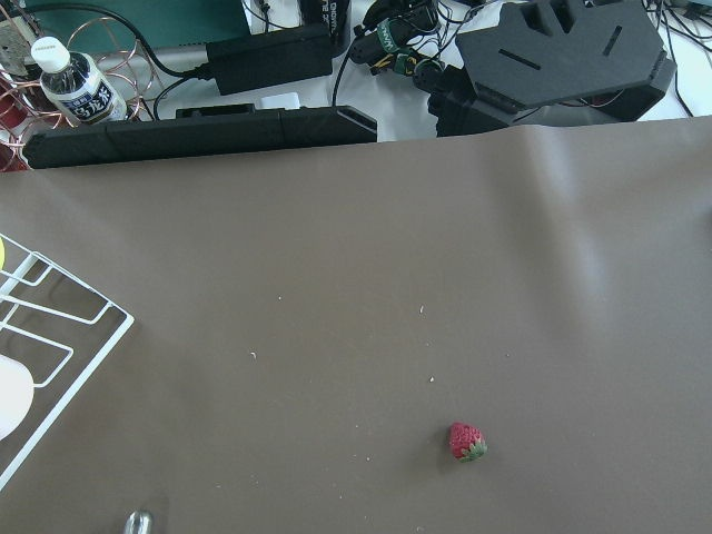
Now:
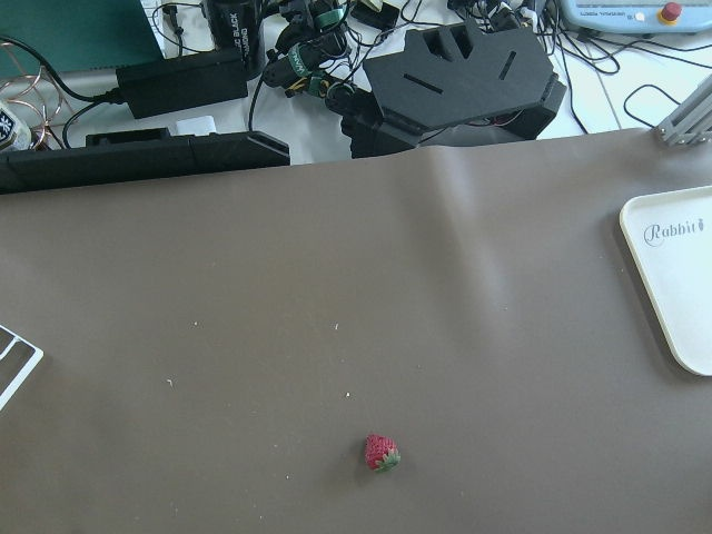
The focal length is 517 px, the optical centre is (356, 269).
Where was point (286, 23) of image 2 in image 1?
[374, 1]
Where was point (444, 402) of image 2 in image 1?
[534, 394]
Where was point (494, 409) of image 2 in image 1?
[588, 406]
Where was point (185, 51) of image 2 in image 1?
[271, 27]
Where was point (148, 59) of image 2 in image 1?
[236, 35]
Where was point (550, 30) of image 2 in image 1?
[653, 6]
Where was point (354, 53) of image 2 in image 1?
[443, 30]
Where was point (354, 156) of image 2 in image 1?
[440, 135]
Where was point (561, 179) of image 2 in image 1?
[668, 164]
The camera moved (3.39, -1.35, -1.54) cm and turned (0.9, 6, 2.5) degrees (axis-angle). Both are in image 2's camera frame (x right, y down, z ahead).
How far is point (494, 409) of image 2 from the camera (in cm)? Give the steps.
Match in image 1: (588, 406)
Lens distortion: small
With the camera's turn undone = (588, 406) rotated by (-0.9, -6, -2.5) degrees = (532, 400)
Disparity in x = 532 − 494 = 38 px
Pixels from centre = 532 − 356 = 176 px
Depth = (focal length × move right − pixels from centre × move ahead) / disparity = (517 × 3.39 − 176 × (-1.54)) / 38 = (1752.63 − (-271.04)) / 38 = 2023.67 / 38 = 53.3 cm
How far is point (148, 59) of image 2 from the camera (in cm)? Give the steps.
Match in image 1: (236, 35)
Lens distortion: small
With the camera's turn undone = (236, 35) rotated by (-0.9, -6, -2.5) degrees = (168, 44)
Disparity in x = 168 − 148 = 20 px
Pixels from centre = 168 − 356 = -188 px
Depth = (focal length × move right − pixels from centre × move ahead) / disparity = (517 × 3.39 − (-188) × (-1.54)) / 20 = (1752.63 − 289.52) / 20 = 1463.11 / 20 = 73.2 cm
